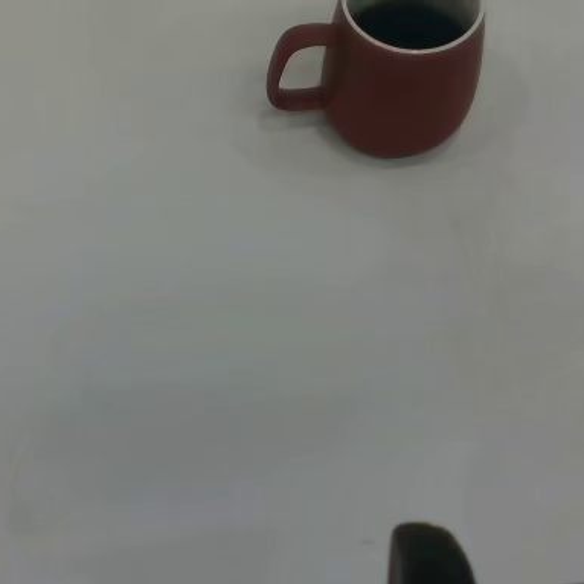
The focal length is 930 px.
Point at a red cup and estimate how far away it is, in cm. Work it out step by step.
Location: (397, 102)
Opposite edges: (267, 79), (478, 79)
Size in the image = 478 - 267 = 211 px
Actual size: about 12.6 cm
Depth = focal length * actual size / size in the image = 930 * 12.6 / 211 = 55.5 cm
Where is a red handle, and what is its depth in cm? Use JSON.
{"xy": [314, 34], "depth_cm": 54.5}
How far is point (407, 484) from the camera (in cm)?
49.0
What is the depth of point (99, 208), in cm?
57.0
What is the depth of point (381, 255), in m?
0.551
